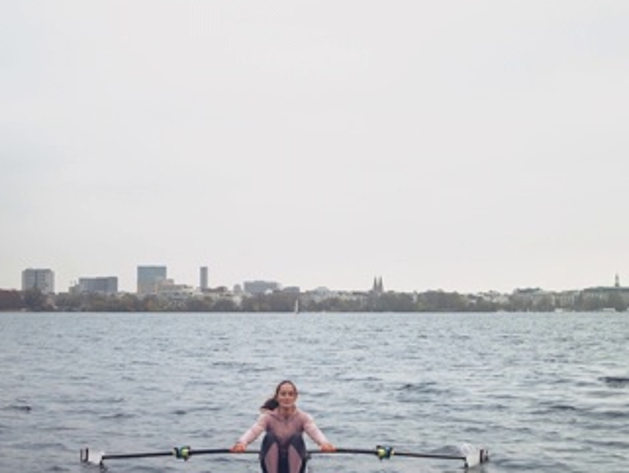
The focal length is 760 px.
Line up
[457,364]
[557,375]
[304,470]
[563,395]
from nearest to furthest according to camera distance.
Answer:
[304,470]
[563,395]
[557,375]
[457,364]

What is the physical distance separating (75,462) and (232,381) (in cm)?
2066

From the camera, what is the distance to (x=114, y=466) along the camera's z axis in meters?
16.6

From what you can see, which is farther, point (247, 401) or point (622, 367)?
point (622, 367)

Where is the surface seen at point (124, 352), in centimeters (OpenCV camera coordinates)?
(-1574, 962, 6272)

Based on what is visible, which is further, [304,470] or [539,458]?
[539,458]

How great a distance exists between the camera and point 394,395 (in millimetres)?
30598

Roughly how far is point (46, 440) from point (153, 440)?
2.72 metres

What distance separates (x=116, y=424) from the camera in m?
22.6

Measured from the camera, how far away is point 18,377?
38.0m

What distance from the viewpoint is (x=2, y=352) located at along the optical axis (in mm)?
59617

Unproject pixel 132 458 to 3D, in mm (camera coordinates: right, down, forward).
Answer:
(-3914, 4767, 16189)

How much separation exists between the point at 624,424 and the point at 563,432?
2419 mm

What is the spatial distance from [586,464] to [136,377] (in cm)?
2741

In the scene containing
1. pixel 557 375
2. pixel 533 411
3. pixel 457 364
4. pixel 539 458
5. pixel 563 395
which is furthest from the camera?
pixel 457 364

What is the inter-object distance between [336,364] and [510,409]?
78.7ft

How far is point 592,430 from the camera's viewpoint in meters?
20.8

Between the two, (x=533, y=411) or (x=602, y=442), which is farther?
(x=533, y=411)

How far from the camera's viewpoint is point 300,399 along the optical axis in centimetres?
2973

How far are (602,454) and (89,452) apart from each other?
454 inches

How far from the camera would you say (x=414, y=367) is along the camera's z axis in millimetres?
44836

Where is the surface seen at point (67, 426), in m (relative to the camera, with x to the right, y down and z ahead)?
(-7.20, 5.56, 22.03)

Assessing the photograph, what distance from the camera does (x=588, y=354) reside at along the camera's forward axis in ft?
183
